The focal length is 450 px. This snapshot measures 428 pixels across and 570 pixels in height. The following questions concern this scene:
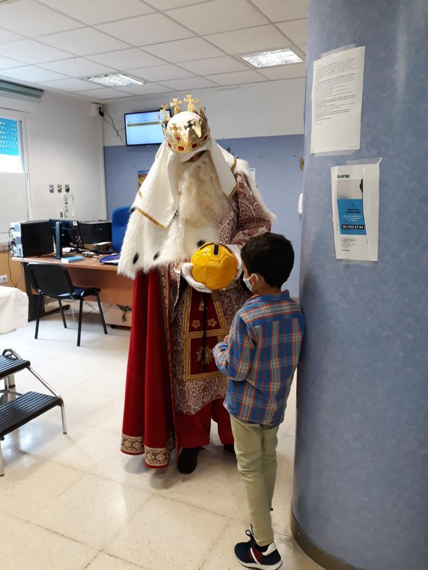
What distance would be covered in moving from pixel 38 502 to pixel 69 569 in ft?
1.46

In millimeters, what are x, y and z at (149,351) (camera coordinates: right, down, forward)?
(-287, 297, 2010)

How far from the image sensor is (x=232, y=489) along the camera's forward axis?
2.02 metres

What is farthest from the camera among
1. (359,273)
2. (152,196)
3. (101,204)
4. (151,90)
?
(101,204)

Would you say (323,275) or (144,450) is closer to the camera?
(323,275)

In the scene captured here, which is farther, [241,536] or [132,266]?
[132,266]

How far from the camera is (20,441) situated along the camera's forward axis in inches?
97.0

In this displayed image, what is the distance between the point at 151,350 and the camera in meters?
2.01

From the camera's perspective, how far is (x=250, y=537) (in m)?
1.64

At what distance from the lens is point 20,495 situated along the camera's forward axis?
2012 mm

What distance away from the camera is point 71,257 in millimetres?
4406

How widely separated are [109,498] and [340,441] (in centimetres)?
111

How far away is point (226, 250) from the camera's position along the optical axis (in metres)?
1.81

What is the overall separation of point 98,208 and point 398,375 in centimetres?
620

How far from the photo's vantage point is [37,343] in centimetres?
412

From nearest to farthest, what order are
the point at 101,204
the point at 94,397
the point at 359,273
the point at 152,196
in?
1. the point at 359,273
2. the point at 152,196
3. the point at 94,397
4. the point at 101,204

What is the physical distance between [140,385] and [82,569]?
2.45 ft

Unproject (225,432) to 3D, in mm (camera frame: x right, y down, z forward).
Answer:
(56, 728, 2223)

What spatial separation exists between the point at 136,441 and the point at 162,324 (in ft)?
1.89

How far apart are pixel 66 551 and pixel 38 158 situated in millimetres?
5160

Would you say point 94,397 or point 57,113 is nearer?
point 94,397

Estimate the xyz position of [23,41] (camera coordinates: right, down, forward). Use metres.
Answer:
(-1.64, -2.10, 3.87)

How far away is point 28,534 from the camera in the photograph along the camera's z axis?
5.82 ft
